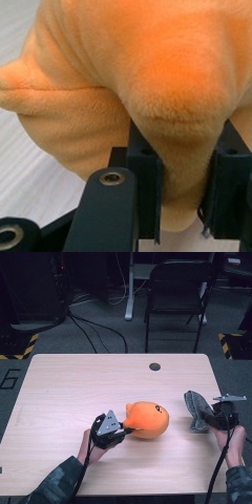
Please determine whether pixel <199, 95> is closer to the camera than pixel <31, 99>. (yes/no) Yes.
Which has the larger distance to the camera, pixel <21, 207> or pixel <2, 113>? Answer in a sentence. Of pixel <21, 207> and pixel <2, 113>, the more distant from the viewpoint is pixel <2, 113>.
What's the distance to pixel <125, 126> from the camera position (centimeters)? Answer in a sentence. Seen from the camera, pixel <125, 126> lies at a depth of 11.3 centimetres.
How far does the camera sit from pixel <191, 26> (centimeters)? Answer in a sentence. Measured from the camera, pixel <191, 26> is 7.5 centimetres away.
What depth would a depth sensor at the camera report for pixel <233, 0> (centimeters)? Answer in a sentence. Relative to the camera, pixel <233, 0> sits at a depth of 9.2 centimetres.
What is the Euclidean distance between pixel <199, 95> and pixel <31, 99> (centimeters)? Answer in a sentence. A string stretched from pixel <199, 95> to pixel <31, 99> would measure 6.0 centimetres.
